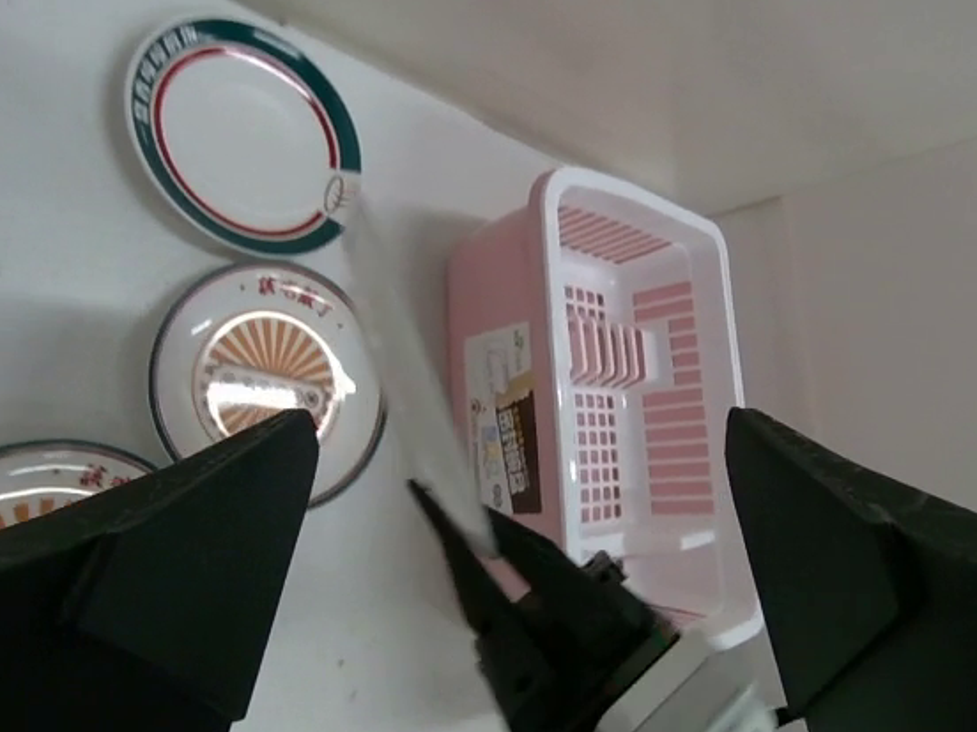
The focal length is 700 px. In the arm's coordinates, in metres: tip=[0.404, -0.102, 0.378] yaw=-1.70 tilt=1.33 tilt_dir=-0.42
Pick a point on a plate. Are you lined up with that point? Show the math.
Plate: pixel (261, 338)
Where the gripper would land if lowered straight down: (33, 509)
Gap right in the image ≈ 0.113 m
Gap up in the image ≈ 0.124 m
Image right, in the arm's axes = (cos(yaw), sin(yaw)) = (cos(-1.70), sin(-1.70)) = (-0.129, -0.992)
Image up, in the arm's axes = (-sin(yaw), cos(yaw)) = (0.992, -0.129)
Move = gap right · image right + gap up · image up = 0.113 · (-0.129, -0.992) + 0.124 · (0.992, -0.129) = (0.108, -0.128) m
Target = tip + move = (0.404, -0.102) + (0.108, -0.128) = (0.512, -0.230) m
Distance to move = √(0.108² + (-0.128)²) = 0.167 m
Lined up (within 0.02 m)? 0.167 ≥ 0.02, so no
